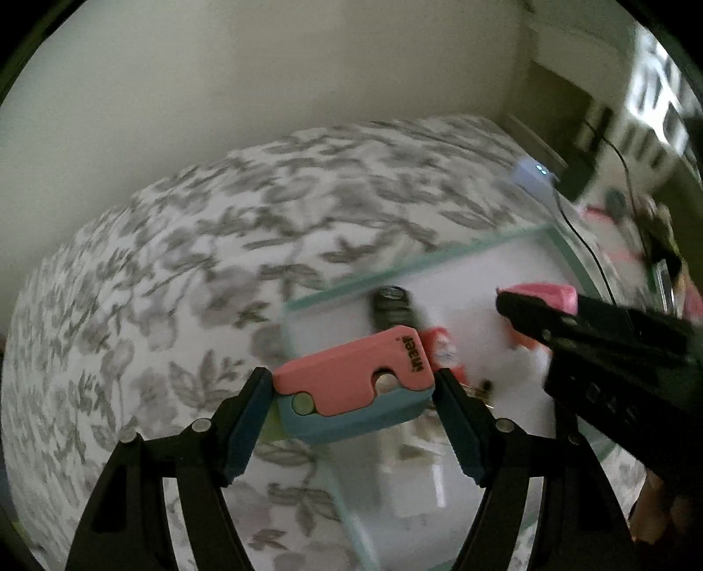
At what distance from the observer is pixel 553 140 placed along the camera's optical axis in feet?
1.138

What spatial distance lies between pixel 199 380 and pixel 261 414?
0.506 ft

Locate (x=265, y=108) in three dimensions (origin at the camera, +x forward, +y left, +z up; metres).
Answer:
(0.359, 0.145, 0.331)

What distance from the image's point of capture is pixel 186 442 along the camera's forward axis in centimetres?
6.3

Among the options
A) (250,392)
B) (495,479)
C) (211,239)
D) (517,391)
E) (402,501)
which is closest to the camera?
(495,479)

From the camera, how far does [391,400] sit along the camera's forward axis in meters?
0.102

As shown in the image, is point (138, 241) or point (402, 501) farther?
point (138, 241)

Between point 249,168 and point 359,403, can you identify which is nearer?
point 359,403

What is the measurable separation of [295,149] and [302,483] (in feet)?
1.347

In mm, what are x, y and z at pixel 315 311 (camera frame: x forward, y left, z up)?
(220, 28, -8)

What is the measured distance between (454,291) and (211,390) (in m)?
0.232

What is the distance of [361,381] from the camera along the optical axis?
0.350 feet

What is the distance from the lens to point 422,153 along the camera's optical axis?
33.2cm

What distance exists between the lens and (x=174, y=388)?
0.666ft

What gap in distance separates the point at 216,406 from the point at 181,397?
0.134ft

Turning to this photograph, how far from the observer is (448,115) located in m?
0.435

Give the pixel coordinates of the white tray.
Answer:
(422, 257)

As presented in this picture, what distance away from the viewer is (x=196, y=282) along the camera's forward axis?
240mm
